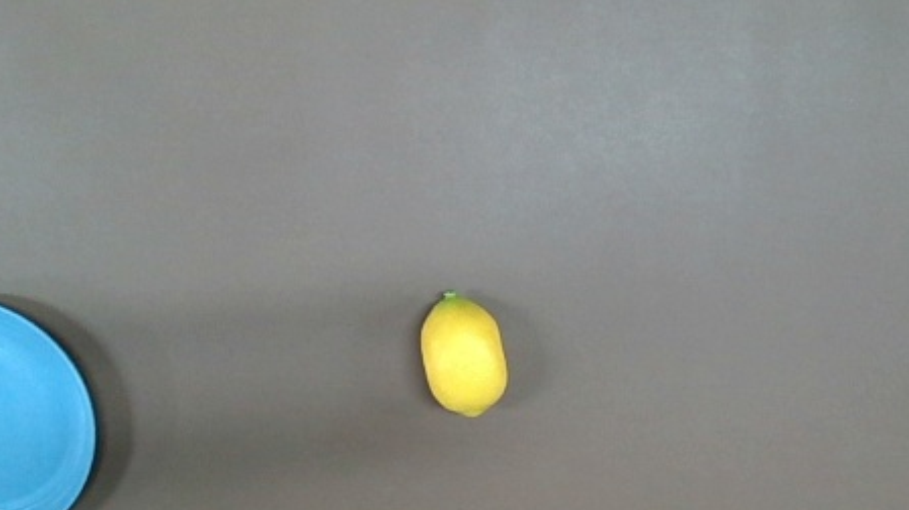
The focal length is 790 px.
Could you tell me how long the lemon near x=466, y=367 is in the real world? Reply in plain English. Tip to tip, the lemon near x=466, y=367 measures about 93 mm.
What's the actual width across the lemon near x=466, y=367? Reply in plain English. The lemon near x=466, y=367 is roughly 57 mm across.
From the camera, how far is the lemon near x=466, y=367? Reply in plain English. Measured from the camera, the lemon near x=466, y=367 is 551 mm away.
